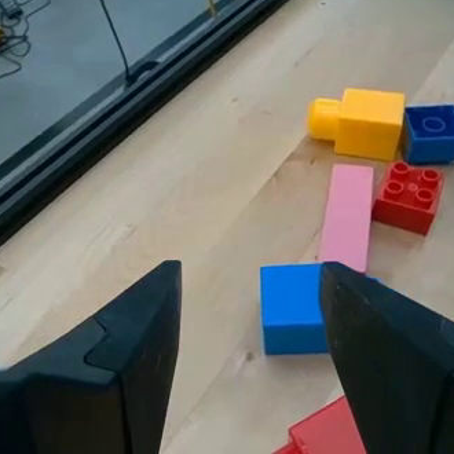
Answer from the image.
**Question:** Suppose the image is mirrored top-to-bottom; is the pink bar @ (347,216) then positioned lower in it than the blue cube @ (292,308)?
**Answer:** yes

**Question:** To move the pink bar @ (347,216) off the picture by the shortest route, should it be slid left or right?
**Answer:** right

